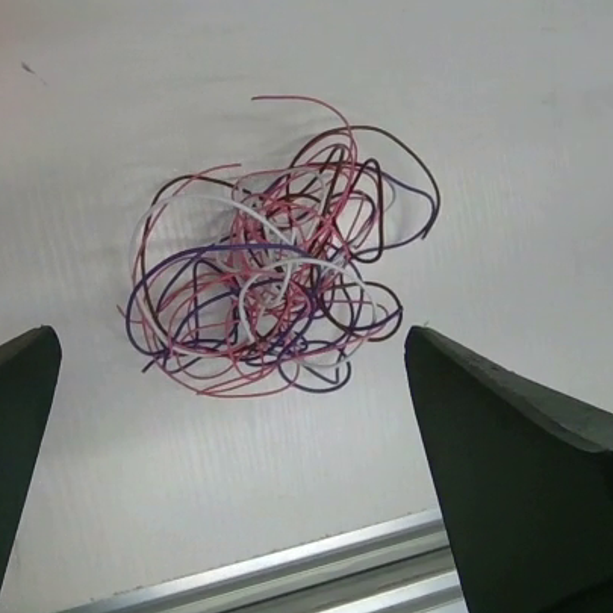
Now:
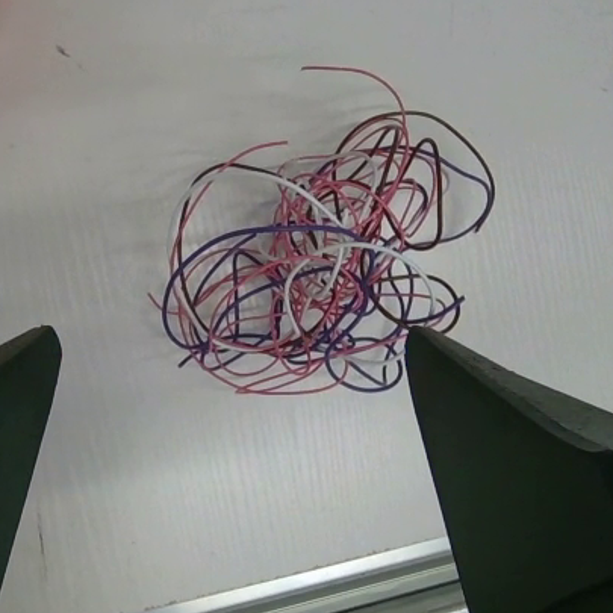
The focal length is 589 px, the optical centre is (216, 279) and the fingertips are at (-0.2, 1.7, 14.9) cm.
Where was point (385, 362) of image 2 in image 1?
[337, 364]
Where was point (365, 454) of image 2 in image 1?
[319, 448]
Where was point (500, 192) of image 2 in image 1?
[445, 200]
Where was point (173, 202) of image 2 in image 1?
[134, 215]
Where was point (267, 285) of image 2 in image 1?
[225, 293]
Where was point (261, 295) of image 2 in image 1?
[219, 302]
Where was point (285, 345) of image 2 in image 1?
[241, 350]
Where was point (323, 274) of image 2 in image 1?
[276, 284]
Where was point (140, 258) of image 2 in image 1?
[103, 264]
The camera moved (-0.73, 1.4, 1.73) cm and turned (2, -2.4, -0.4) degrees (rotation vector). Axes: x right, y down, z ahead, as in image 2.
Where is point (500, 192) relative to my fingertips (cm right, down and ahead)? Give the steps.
Same point in image 1: (445, 200)
Lens distortion: small
Without the rotation = (445, 200) rotated by (-2, 2.4, 0.4) degrees = (473, 221)
Disparity in y = 221 - 192 = 29 px
Pixels from centre = 221 - 279 = -58 px
Depth = (focal length * move down - pixels from centre * move ahead) / disparity = (589 * 1.4 - (-58) * 1.73) / 29 = (824.6 - (-100.34)) / 29 = 924.94 / 29 = 31.9 cm
Right of the camera: about 15.8 cm
Down from the camera: about -4.8 cm
From the fingertips = (right, down, depth) - fingertips = (15.8, -4.8, 31.9) - (-0.2, 1.7, 14.9) = (16.0, -6.5, 17.0) cm
Between the fingers? no
